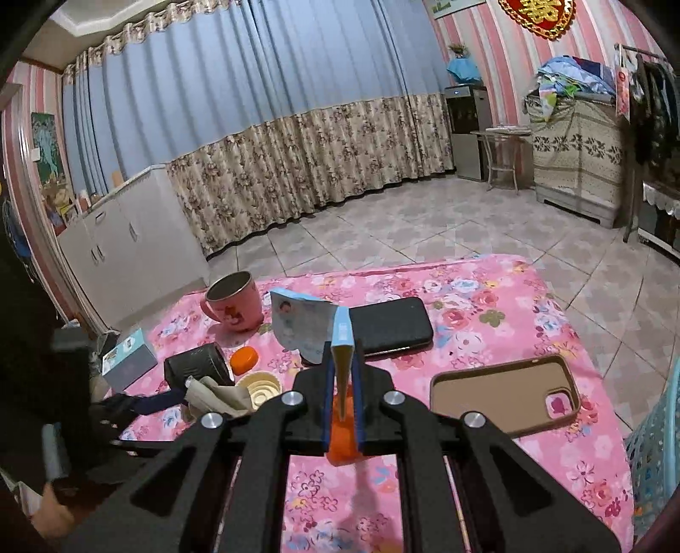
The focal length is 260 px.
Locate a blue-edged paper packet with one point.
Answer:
(342, 340)

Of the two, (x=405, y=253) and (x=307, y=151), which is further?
(x=307, y=151)

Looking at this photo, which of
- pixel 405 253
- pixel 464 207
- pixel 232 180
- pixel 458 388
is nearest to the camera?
pixel 458 388

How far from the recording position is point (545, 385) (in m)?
0.18

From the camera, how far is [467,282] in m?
0.34

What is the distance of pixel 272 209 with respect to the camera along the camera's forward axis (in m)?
2.22

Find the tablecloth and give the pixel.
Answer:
[548,465]

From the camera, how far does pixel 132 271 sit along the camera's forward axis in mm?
1360

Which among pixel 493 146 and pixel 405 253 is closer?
pixel 405 253

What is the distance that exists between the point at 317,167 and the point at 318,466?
94.04 inches

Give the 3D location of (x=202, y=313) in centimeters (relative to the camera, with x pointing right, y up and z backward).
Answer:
(-26.6, -6.6, -44.9)

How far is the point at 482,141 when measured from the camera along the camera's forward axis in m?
2.03

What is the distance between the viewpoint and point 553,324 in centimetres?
22.5

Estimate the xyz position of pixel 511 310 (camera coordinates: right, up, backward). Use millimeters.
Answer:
(205, -38, -266)

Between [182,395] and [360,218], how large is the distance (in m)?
1.93

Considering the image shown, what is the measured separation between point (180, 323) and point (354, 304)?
0.34 metres

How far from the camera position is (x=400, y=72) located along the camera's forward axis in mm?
1975

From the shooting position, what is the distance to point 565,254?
3.283 feet

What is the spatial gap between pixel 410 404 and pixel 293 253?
173.0 centimetres
